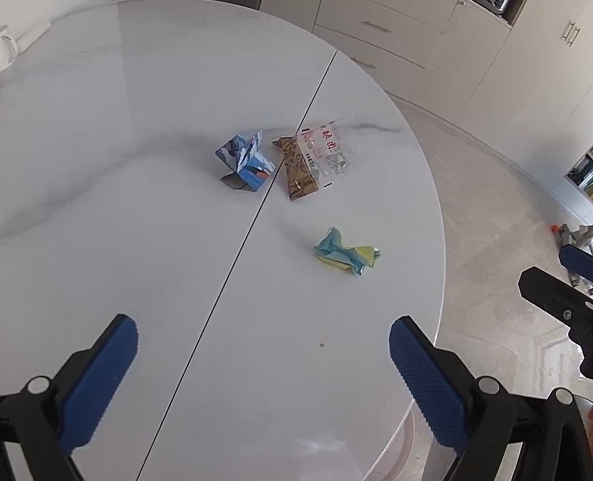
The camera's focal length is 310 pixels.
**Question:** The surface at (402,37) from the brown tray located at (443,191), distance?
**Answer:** Brown tray not visible.

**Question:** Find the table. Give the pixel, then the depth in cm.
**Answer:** (66,210), 28.2 centimeters

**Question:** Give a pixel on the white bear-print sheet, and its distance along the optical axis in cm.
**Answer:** Not in frame.

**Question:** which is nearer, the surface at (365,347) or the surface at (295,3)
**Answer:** The surface at (365,347).

